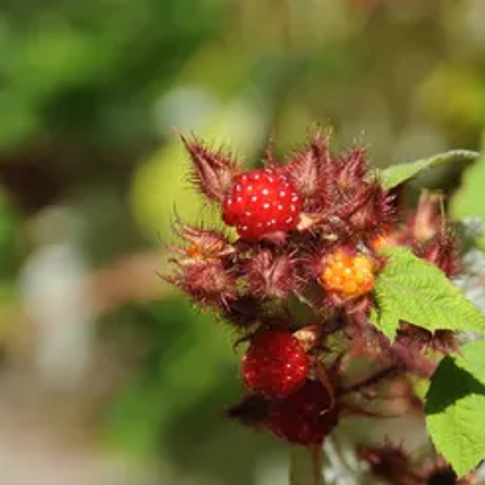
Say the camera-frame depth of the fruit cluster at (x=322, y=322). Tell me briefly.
Estimated at 33.3 cm.

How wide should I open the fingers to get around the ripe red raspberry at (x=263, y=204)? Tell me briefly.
Maybe 1.2 cm.

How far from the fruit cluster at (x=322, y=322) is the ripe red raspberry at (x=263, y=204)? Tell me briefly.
Close to 2.3 cm.

